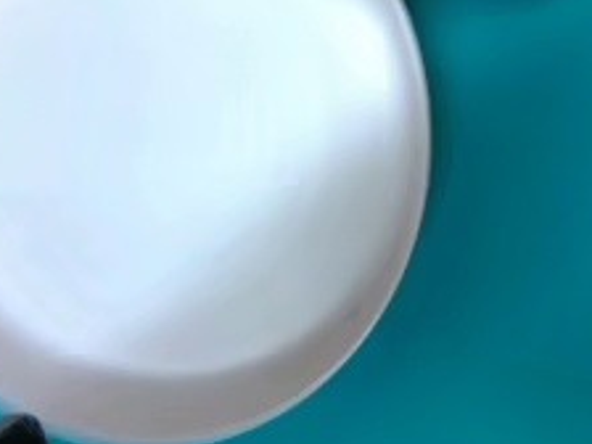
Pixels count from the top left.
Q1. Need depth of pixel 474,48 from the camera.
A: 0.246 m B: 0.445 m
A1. A: 0.246 m

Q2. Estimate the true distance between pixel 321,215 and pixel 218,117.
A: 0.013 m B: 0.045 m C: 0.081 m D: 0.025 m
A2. B: 0.045 m

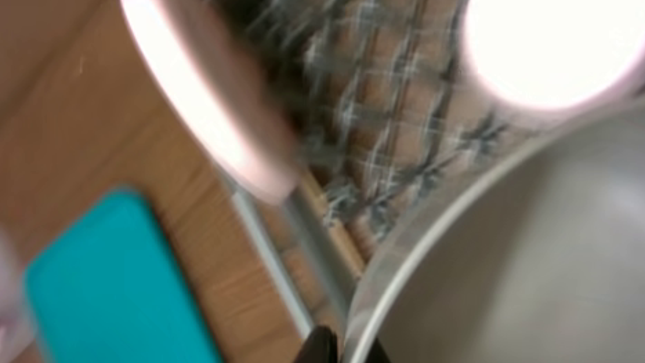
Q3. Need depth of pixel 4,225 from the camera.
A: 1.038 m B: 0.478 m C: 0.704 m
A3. C: 0.704 m

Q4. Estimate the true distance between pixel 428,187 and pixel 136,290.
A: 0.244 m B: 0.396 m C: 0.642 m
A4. B: 0.396 m

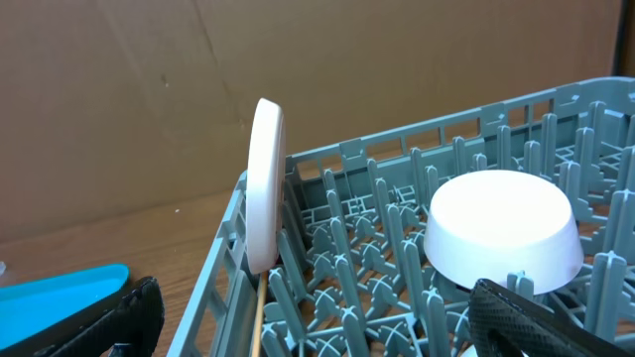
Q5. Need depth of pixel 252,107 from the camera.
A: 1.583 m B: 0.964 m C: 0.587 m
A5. C: 0.587 m

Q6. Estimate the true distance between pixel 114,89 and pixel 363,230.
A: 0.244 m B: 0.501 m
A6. B: 0.501 m

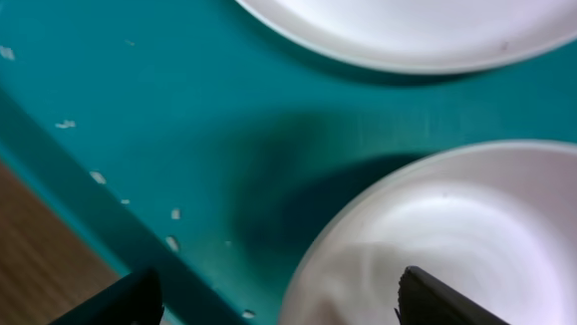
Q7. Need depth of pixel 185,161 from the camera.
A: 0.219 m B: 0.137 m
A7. B: 0.137 m

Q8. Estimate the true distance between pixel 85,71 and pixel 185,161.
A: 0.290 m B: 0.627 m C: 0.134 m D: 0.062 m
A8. D: 0.062 m

